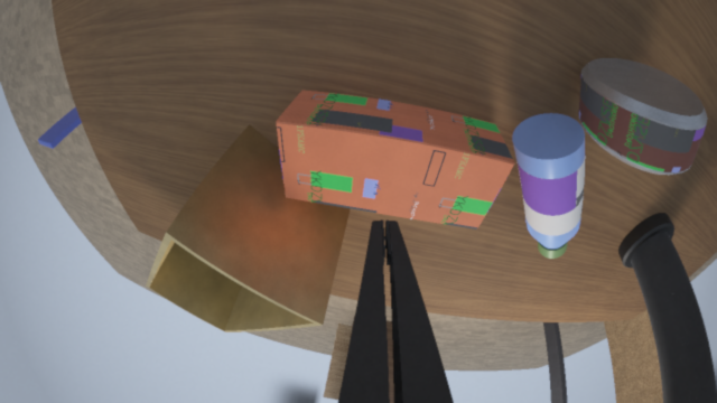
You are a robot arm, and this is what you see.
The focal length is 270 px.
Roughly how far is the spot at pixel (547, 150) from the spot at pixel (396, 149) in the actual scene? 89 millimeters
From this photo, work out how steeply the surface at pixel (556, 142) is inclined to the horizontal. 90 degrees
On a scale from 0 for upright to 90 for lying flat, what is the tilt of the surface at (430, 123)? 0 degrees
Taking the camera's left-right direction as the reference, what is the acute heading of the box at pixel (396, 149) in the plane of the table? 5 degrees
